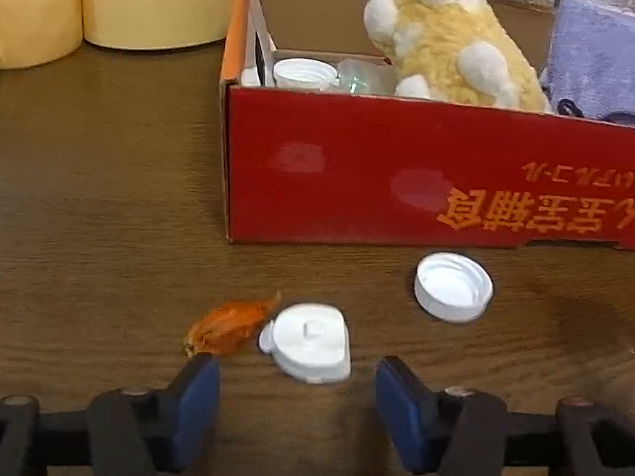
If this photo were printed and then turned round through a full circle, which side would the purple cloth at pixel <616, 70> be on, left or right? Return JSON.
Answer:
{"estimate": "right"}
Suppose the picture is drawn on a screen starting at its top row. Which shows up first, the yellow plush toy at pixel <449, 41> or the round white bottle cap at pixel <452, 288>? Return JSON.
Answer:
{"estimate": "the yellow plush toy"}
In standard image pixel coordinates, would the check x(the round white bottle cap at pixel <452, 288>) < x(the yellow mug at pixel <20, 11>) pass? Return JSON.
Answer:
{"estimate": "no"}
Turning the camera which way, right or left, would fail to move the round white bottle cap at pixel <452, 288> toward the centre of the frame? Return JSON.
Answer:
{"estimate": "left"}
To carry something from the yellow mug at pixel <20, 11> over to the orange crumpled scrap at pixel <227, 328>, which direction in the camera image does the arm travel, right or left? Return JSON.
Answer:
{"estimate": "right"}
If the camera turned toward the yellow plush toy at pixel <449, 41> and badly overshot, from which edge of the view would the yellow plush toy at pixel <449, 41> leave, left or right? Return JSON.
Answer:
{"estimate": "left"}
